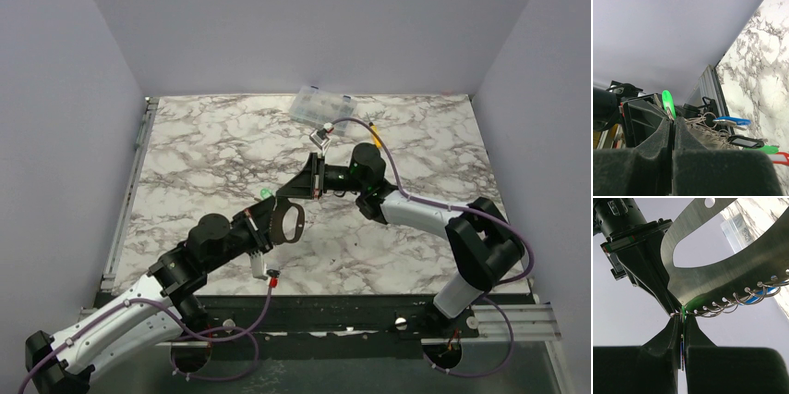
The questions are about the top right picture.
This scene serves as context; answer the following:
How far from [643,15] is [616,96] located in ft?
1.188

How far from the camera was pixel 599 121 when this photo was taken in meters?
0.275

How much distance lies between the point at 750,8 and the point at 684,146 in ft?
1.994

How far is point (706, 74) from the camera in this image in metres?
0.700

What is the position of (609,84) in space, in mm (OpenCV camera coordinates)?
(-391, -64, 742)

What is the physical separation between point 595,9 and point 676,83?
1.395ft

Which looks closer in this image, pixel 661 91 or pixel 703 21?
pixel 703 21

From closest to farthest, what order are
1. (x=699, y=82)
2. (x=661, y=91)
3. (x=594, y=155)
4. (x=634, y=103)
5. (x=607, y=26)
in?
(x=594, y=155) < (x=634, y=103) < (x=607, y=26) < (x=699, y=82) < (x=661, y=91)

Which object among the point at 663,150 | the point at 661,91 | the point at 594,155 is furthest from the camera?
the point at 661,91

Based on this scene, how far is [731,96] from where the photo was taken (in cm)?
49.4

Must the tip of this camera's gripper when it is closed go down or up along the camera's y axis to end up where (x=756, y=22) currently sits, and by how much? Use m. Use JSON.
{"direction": "up", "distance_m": 0.244}

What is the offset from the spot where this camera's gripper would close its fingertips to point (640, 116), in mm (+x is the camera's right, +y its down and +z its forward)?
(-53, 4, 62)

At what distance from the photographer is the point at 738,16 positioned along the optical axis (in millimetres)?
566

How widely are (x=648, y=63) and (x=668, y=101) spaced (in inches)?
22.30

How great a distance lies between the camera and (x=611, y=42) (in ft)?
1.949

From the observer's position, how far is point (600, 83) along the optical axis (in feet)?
2.401

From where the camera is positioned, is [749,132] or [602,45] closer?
[749,132]

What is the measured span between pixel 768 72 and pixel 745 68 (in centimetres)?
9.6

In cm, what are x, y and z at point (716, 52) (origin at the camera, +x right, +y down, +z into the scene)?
(10.4, -18.5, 66.4)

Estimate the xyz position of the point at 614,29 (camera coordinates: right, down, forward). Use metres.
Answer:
(-0.276, -0.248, 0.562)

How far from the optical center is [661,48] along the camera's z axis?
0.632 metres

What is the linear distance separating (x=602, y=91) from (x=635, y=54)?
1.328ft

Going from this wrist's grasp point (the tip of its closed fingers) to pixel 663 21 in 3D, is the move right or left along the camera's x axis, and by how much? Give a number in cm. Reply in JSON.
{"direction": "left", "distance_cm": 8.2}

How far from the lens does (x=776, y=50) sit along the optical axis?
1.261 feet

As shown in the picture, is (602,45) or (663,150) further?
(602,45)

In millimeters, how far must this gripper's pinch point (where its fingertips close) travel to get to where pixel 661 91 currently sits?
663

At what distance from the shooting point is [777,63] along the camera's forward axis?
36.9cm
